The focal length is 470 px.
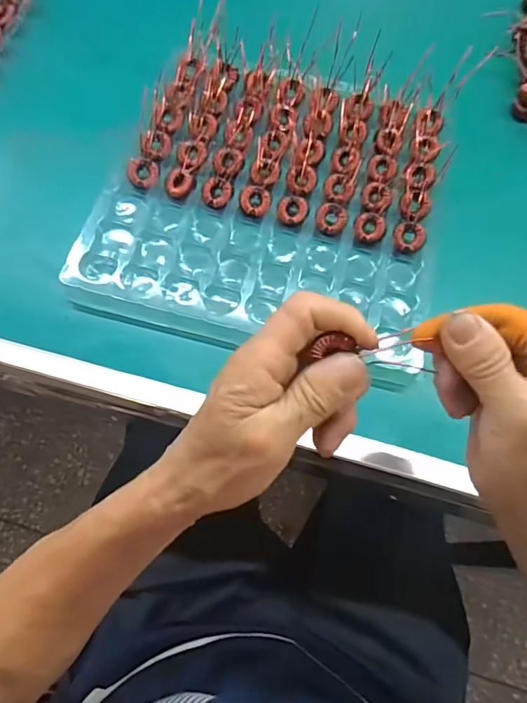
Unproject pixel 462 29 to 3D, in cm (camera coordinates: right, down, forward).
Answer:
(31.1, -50.1, 73.3)

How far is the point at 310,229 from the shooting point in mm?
404

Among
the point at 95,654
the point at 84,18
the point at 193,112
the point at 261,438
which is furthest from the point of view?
the point at 84,18

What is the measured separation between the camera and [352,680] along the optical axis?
39.9 cm

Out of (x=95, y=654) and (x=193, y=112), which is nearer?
(x=95, y=654)

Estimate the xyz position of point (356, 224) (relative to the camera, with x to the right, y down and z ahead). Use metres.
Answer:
(0.080, -0.109, 0.403)

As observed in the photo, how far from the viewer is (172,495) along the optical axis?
0.23 metres

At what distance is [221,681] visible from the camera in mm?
344

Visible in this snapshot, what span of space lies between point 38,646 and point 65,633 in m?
0.01

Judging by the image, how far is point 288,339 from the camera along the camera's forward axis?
22.0 cm

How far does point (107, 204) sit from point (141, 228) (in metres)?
0.03

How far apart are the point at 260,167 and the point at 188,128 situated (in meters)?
0.08

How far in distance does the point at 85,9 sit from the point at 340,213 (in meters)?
0.37

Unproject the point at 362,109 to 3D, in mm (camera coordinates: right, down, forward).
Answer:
(95, -231, 449)

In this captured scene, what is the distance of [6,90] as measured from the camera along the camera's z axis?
1.485ft

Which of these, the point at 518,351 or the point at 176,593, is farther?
the point at 176,593

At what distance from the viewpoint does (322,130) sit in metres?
0.44

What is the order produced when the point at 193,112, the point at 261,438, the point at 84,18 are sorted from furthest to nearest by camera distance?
1. the point at 84,18
2. the point at 193,112
3. the point at 261,438

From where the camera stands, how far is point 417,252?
1.310 ft

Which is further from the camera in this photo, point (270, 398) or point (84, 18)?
point (84, 18)

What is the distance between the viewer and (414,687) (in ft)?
1.29

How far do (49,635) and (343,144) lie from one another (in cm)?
43.7

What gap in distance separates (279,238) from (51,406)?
32.79 inches
